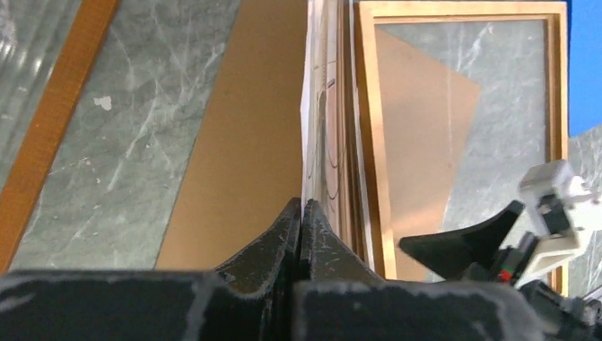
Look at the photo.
Query: how far between the spot at pixel (508, 36) and the spot at pixel (182, 17)
Measure in cm.
Result: 40.0 cm
Query: Looking at this photo, is the spot at pixel (99, 131) or the spot at pixel (244, 186) farther from where the picture was taken?
Result: The spot at pixel (244, 186)
Query: Distance of the spot at pixel (49, 232) from the lens in cm?
Result: 30.6 cm
